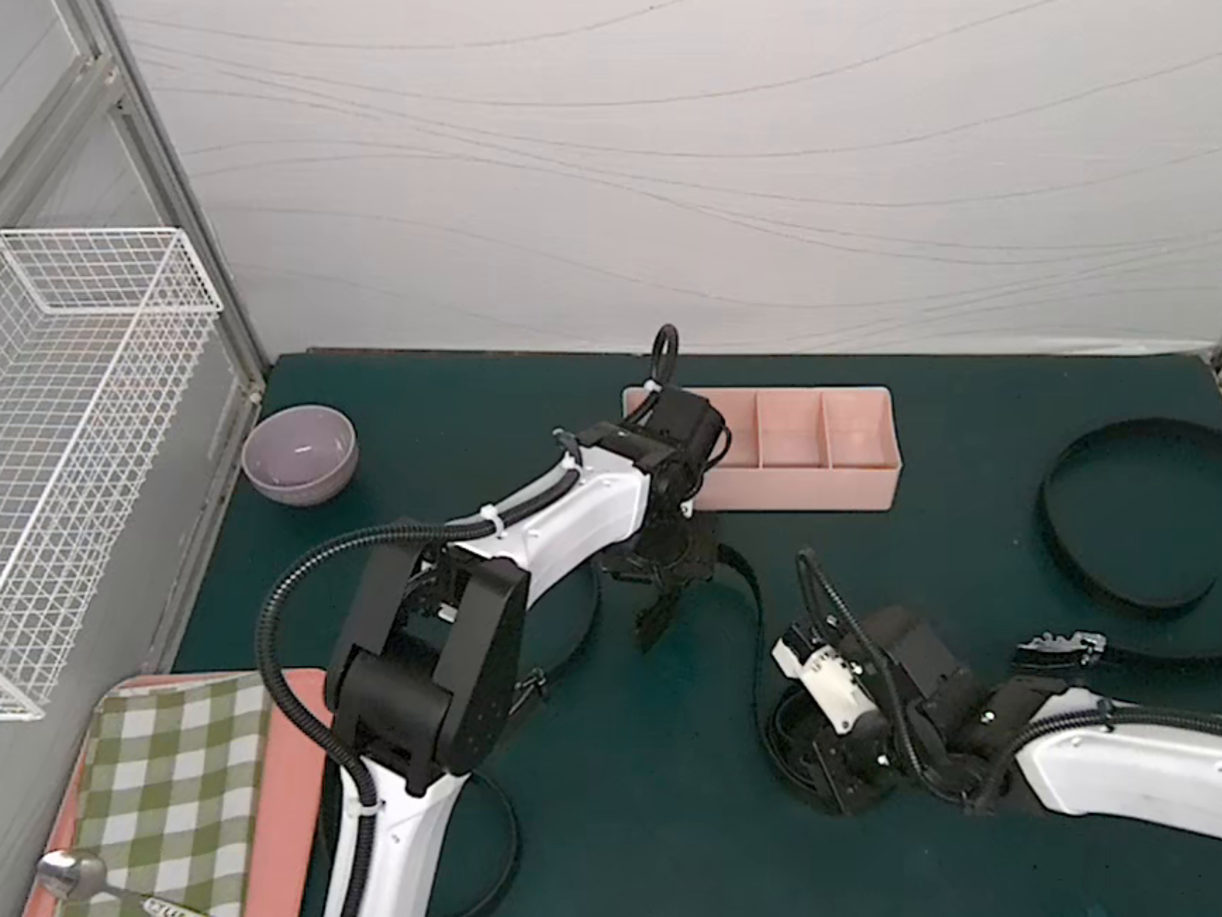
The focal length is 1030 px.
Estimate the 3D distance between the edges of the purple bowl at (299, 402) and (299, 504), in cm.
11.4
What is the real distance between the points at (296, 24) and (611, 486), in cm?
57.5
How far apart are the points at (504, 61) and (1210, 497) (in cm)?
85.9
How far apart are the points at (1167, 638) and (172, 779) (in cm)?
93.0
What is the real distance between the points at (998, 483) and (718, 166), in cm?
46.2
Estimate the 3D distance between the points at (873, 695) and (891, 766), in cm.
6.9
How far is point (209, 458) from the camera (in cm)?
118.7
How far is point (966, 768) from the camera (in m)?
0.66
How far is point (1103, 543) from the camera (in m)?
1.08
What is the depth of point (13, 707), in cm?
59.6
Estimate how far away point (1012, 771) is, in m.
0.64
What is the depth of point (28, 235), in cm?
77.5
